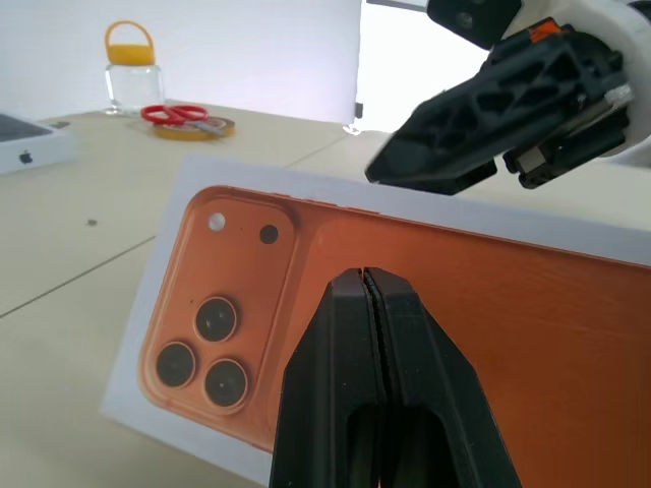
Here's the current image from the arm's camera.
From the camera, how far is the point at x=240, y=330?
approx. 0.126 m
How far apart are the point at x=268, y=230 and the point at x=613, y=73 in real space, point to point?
approx. 0.128 m
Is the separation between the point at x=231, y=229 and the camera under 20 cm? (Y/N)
Y
